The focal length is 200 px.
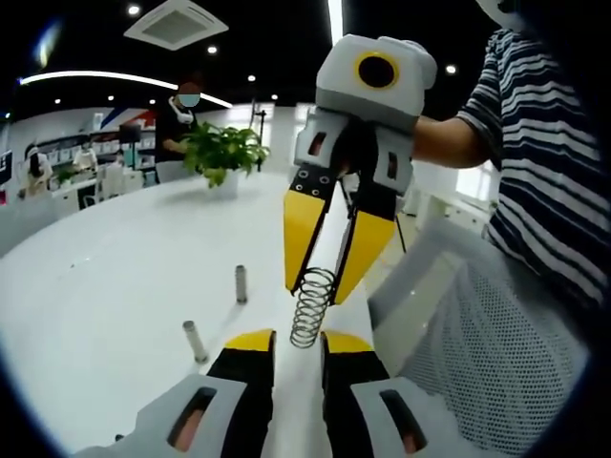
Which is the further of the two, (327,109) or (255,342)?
(327,109)

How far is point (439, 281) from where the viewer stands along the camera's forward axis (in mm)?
219

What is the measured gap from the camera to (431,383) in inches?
5.46

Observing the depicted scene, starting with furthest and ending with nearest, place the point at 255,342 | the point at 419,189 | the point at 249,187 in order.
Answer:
the point at 419,189, the point at 249,187, the point at 255,342

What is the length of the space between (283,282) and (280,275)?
2.2 cm

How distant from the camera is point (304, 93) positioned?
12.902ft

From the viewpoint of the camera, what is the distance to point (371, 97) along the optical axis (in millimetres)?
106

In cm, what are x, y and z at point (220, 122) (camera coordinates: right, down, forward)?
(-214.6, -301.1, 440.7)

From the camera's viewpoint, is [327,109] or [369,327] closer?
[327,109]

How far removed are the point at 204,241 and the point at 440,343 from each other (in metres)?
0.470

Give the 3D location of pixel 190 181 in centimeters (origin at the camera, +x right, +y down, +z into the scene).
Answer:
(-75.0, -37.2, 118.5)

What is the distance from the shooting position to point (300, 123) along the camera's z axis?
421.8 cm

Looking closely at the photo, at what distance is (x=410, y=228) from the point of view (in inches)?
133.95

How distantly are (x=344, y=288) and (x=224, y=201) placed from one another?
2.507 feet

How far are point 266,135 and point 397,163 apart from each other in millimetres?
4923

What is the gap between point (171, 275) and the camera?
0.949 feet

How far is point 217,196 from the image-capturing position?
0.769 m
